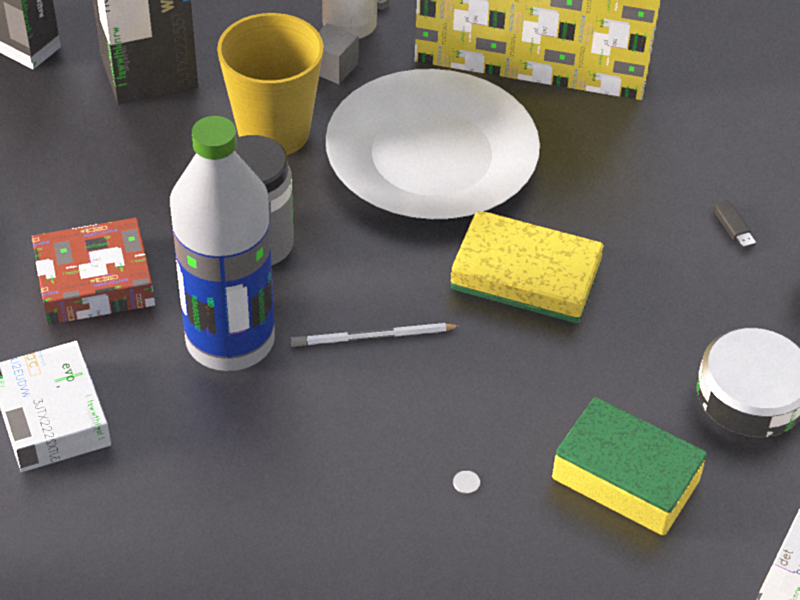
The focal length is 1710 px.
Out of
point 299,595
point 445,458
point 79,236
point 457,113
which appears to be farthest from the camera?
point 457,113

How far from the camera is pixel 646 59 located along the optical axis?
1.495 metres

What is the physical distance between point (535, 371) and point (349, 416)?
15.1 cm

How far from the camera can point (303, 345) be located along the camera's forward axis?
1336 mm

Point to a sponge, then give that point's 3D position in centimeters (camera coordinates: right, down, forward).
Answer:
(629, 465), at (16.5, 11.9, 122.9)

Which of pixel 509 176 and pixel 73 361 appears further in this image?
pixel 509 176

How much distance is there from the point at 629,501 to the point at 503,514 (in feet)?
0.300

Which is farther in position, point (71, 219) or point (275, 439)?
point (71, 219)

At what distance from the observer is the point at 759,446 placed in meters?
1.286

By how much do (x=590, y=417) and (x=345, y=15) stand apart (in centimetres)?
49.4

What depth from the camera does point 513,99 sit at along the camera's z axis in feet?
4.930

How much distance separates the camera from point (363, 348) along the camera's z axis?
1.338m

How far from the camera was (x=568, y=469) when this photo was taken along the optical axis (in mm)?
1241

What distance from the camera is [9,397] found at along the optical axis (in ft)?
4.144

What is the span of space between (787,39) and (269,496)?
690mm

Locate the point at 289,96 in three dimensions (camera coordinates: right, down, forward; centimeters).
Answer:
(-9.1, -16.8, 141.1)

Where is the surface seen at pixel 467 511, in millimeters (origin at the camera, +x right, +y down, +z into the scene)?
(49, 154, 1242)

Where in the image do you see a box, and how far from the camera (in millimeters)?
(51, 406), 1259 millimeters

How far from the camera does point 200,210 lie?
1198mm
